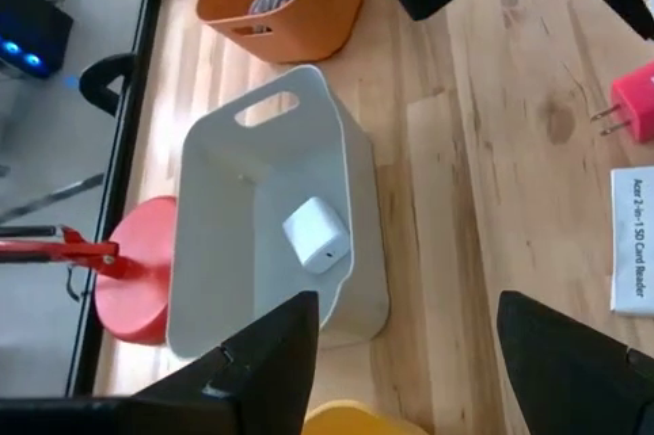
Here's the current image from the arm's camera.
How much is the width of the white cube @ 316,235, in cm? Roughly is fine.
The white cube @ 316,235: about 4 centimetres.

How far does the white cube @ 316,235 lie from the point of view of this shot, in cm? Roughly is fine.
Around 33 centimetres.

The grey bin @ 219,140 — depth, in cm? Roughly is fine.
The grey bin @ 219,140 sits about 37 centimetres away.

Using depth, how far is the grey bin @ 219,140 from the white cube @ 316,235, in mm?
Close to 126 millimetres.

